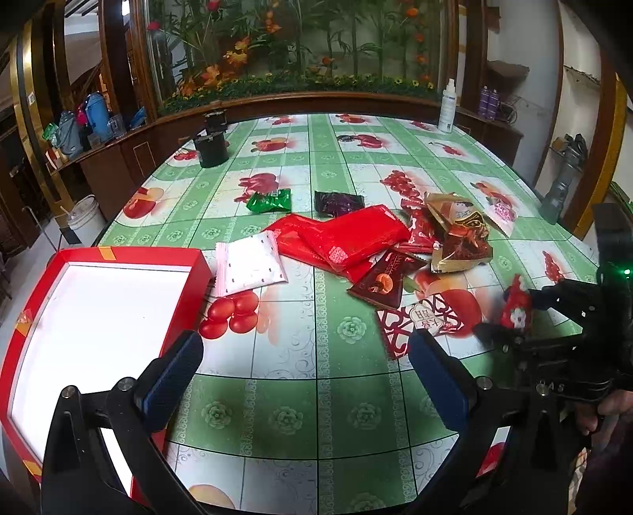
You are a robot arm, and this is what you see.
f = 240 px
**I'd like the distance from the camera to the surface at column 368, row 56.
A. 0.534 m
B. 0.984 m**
B. 0.984 m

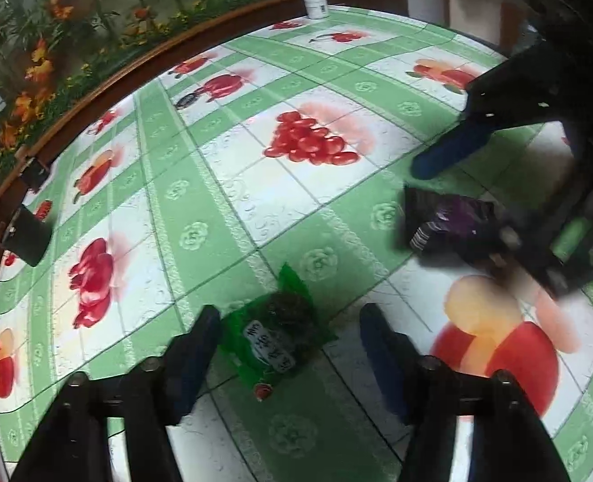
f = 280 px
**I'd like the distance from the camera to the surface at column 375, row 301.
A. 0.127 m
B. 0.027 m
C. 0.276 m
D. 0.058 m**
A. 0.127 m

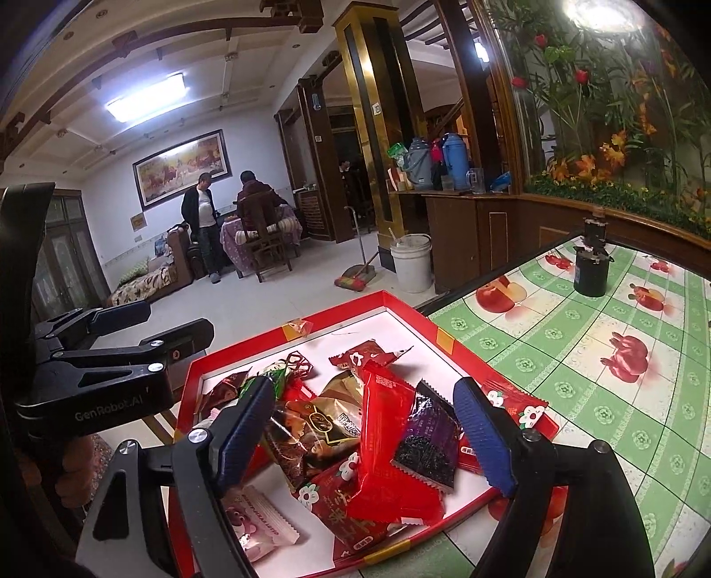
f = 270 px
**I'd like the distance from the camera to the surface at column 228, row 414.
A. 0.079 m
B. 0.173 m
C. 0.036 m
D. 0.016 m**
A. 0.079 m

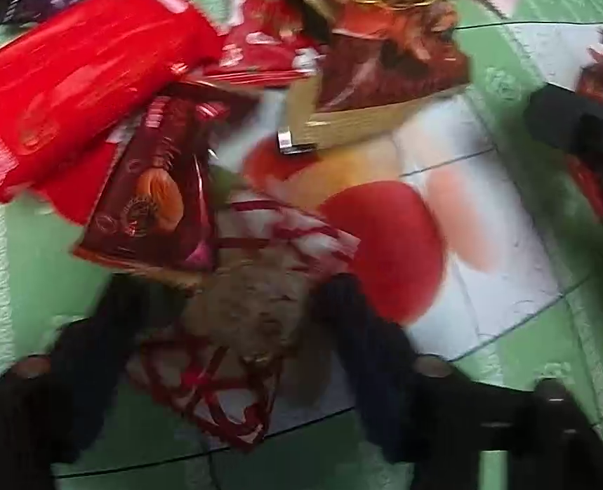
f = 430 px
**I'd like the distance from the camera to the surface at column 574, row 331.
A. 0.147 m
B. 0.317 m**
A. 0.147 m

